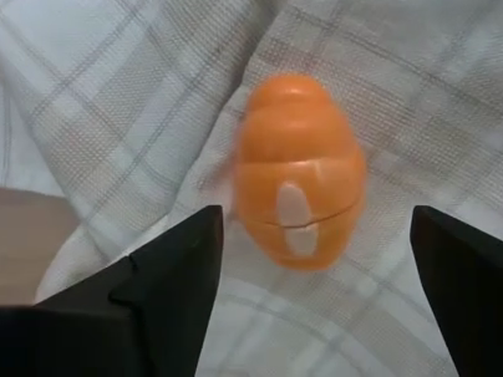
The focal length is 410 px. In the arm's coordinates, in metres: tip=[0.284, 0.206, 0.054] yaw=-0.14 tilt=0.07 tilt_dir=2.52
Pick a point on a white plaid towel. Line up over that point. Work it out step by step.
White plaid towel: pixel (489, 39)
Spot straight below the gripper: (325, 211)
Offset right in the picture ≈ 0.051 m
Offset up in the picture ≈ 0.049 m
Picture right, in the arm's axes = (cos(yaw), sin(yaw)) = (cos(-0.14), sin(-0.14)) = (0.990, -0.140)
Picture up, in the arm's axes = (-sin(yaw), cos(yaw)) = (0.140, 0.990)
Move = offset right · picture right + offset up · picture up = 0.051 · (0.990, -0.140) + 0.049 · (0.140, 0.990) = (0.057, 0.041) m
Goal = tip + move = (0.284, 0.206) + (0.057, 0.041) = (0.341, 0.247) m
Length of the move = √(0.057² + 0.041²) = 0.070 m
Already lined up (within 0.02 m)? 0.070 ≥ 0.02, so no
